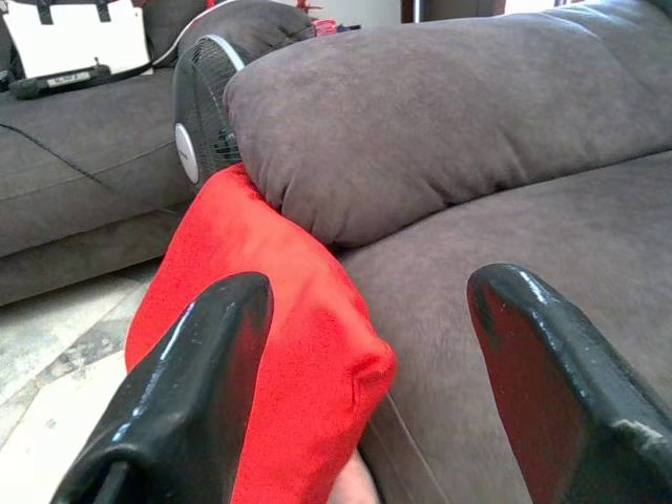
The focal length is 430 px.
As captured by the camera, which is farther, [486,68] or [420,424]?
[486,68]

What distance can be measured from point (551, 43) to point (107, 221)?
87.3 cm

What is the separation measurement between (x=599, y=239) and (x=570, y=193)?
0.270ft

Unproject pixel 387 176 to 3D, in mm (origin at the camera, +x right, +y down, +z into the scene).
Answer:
(47, -60, 378)

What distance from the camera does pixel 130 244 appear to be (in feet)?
3.213

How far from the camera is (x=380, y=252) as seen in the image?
14.68 inches

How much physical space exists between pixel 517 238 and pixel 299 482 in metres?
0.238

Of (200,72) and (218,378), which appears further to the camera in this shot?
(200,72)

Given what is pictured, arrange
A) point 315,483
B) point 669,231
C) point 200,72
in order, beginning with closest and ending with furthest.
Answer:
point 315,483, point 669,231, point 200,72

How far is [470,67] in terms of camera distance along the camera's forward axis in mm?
422

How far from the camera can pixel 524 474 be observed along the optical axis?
3.15 inches

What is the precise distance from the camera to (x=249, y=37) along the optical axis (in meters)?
0.861

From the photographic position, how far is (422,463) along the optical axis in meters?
0.268

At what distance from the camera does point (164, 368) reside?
0.063 m

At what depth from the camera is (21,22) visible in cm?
101.0

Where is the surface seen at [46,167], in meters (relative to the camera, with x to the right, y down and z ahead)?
(-0.561, -0.150, 0.830)

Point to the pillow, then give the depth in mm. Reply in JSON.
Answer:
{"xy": [285, 315], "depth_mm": 276}

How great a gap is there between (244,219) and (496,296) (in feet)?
1.036
